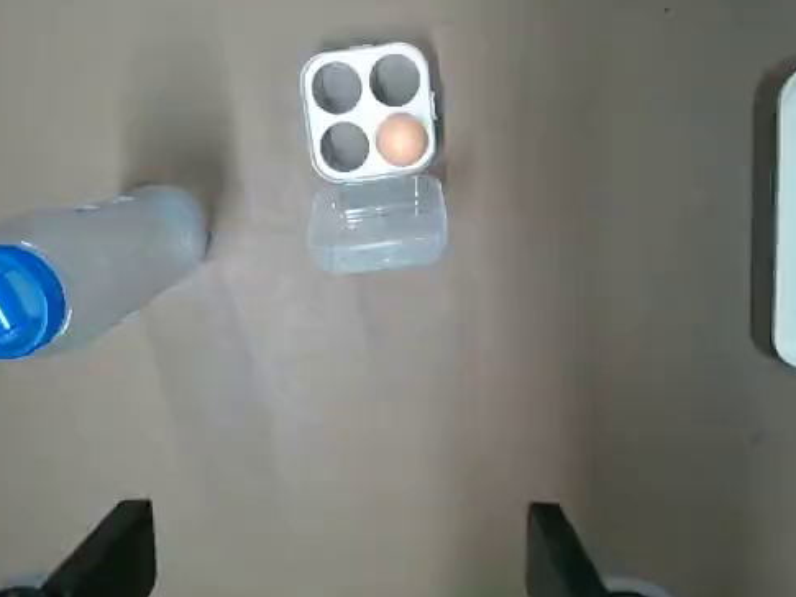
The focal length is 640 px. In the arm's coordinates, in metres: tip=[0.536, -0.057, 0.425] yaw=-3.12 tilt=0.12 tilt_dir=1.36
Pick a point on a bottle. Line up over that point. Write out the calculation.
Bottle: pixel (53, 276)
Where the gripper would land: (389, 249)
Gap right in the picture ≈ -0.177 m
Gap up in the picture ≈ 0.023 m, after correcting for the viewing angle (in raw pixels, the point is below the landing spot)
Picture right, in the arm's axes = (cos(yaw), sin(yaw)) = (cos(-3.12), sin(-3.12)) = (-1.000, -0.022)
Picture up, in the arm's axes = (-sin(yaw), cos(yaw)) = (0.022, -1.000)
Move = gap right * picture right + gap up * picture up = -0.177 * (-1.000, -0.022) + 0.023 * (0.022, -1.000) = (0.178, -0.019) m
Target = tip + move = (0.536, -0.057) + (0.178, -0.019) = (0.714, -0.076) m
Length of the move = sqrt(0.178^2 + (-0.019)^2) = 0.179 m
Already lined up (within 0.02 m)? 0.179 >= 0.02, so no
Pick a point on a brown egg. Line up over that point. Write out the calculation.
Brown egg: pixel (402, 136)
Where the gripper would land: (389, 249)
Gap right in the picture ≈ 0.012 m
Gap up in the picture ≈ 0.097 m
Picture right, in the arm's axes = (cos(yaw), sin(yaw)) = (cos(-3.12), sin(-3.12)) = (-1.000, -0.022)
Picture up, in the arm's axes = (-sin(yaw), cos(yaw)) = (0.022, -1.000)
Move = gap right * picture right + gap up * picture up = 0.012 * (-1.000, -0.022) + 0.097 * (0.022, -1.000) = (-0.010, -0.097) m
Target = tip + move = (0.536, -0.057) + (-0.010, -0.097) = (0.526, -0.154) m
Length of the move = sqrt((-0.010)^2 + (-0.097)^2) = 0.098 m
Already lined up (within 0.02 m)? 0.098 >= 0.02, so no
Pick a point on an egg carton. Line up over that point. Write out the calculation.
Egg carton: pixel (355, 87)
Where the gripper would land: (389, 249)
Gap right in the picture ≈ -0.026 m
Gap up in the picture ≈ 0.137 m
Picture right, in the arm's axes = (cos(yaw), sin(yaw)) = (cos(-3.12), sin(-3.12)) = (-1.000, -0.022)
Picture up, in the arm's axes = (-sin(yaw), cos(yaw)) = (0.022, -1.000)
Move = gap right * picture right + gap up * picture up = -0.026 * (-1.000, -0.022) + 0.137 * (0.022, -1.000) = (0.029, -0.136) m
Target = tip + move = (0.536, -0.057) + (0.029, -0.136) = (0.565, -0.193) m
Length of the move = sqrt(0.029^2 + (-0.136)^2) = 0.139 m
Already lined up (within 0.02 m)? 0.139 >= 0.02, so no
